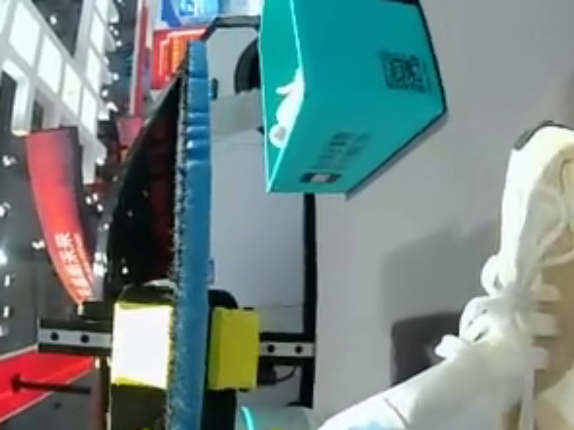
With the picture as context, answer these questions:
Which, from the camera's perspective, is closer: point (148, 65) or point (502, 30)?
point (502, 30)

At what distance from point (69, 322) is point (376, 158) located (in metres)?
0.42

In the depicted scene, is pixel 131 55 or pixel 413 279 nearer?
pixel 413 279

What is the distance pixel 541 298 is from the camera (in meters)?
0.15

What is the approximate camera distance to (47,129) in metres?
6.19

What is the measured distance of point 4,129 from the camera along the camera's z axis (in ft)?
18.65

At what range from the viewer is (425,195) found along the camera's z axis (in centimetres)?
42.2

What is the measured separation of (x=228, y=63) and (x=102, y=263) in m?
1.69

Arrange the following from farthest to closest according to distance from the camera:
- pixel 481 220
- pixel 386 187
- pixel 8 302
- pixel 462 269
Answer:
1. pixel 8 302
2. pixel 386 187
3. pixel 462 269
4. pixel 481 220

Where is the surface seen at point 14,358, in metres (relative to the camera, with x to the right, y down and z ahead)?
(-4.390, 2.244, 5.334)

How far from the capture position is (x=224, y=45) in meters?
2.94

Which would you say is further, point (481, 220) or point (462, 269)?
point (462, 269)

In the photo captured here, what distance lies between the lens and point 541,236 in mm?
156

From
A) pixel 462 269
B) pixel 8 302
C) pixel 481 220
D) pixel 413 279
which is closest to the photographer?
pixel 481 220

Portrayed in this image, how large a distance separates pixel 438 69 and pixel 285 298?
2.33 m

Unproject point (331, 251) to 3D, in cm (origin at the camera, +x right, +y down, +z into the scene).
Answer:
(9.1, 7.3, 83.4)

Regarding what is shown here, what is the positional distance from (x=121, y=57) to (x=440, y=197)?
845.5cm

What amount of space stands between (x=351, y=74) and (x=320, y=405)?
2.387 ft

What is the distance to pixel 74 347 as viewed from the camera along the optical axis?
0.17 meters

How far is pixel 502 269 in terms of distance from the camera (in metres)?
0.18

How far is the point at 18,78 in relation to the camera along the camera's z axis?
19.545 feet

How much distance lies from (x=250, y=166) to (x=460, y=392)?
2.68m

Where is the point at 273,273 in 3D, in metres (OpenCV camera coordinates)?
(-0.086, 0.370, 2.625)
